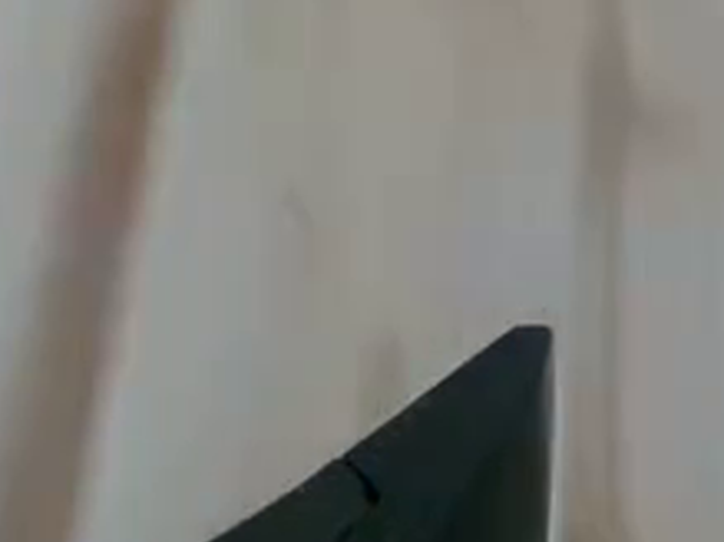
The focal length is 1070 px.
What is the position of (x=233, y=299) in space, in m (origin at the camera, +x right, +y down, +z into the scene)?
(-0.023, 0.005, 0.220)

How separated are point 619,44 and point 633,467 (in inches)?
3.60

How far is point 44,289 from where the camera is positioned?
0.738 ft

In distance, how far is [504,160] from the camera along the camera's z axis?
0.730 feet

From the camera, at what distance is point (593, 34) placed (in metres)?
0.229

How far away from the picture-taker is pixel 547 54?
22.9 cm

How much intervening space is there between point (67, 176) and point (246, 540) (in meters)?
0.175

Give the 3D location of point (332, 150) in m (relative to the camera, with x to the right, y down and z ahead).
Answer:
(-0.005, -0.025, 0.227)

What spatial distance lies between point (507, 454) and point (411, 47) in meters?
0.166

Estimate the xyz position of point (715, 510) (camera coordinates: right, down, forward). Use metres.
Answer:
(0.067, 0.046, 0.198)

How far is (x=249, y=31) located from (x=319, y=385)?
7.8 cm

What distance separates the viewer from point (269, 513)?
7.0cm

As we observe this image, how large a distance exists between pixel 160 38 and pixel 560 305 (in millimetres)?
102

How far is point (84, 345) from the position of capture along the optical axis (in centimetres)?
22.1

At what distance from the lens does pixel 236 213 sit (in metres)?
0.225

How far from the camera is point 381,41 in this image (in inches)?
9.18

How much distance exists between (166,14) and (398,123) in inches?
2.16

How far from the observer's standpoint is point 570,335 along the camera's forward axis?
211 millimetres
